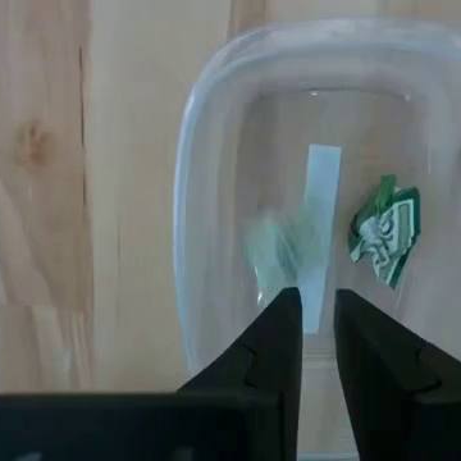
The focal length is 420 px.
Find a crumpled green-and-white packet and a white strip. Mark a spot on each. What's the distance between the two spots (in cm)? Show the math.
Crumpled green-and-white packet: at (387, 233), depth ≈ 16.0 cm
White strip: at (323, 211), depth ≈ 17.1 cm
Offset across the image ≈ 2.5 cm
Depth offset = 17.1 - 16.0 = 1.1 cm
Straight-line distance = √(offset across the image² + depth offset²) = √(2.5² + 1.1²) = 2.7 cm
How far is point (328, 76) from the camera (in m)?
0.149
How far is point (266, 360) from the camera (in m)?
0.067
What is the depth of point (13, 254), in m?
0.196
